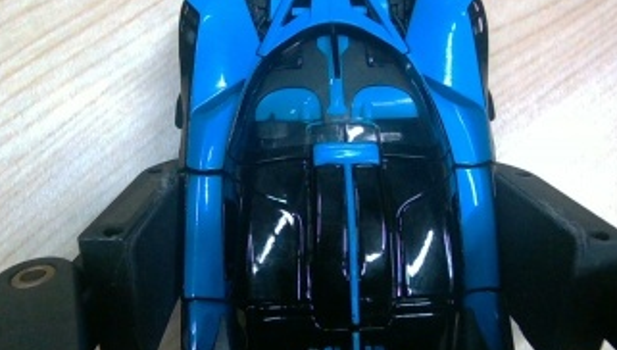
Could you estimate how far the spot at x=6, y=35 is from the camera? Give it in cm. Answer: 11 cm or so.
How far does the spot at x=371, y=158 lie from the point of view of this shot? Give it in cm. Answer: Close to 7 cm.
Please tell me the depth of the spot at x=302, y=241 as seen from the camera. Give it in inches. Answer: Around 3 in.
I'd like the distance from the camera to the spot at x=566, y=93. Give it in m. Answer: 0.12 m or so.
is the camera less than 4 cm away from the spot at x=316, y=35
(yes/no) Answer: no
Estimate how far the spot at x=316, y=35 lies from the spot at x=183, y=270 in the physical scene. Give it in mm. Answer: Roughly 52 mm.
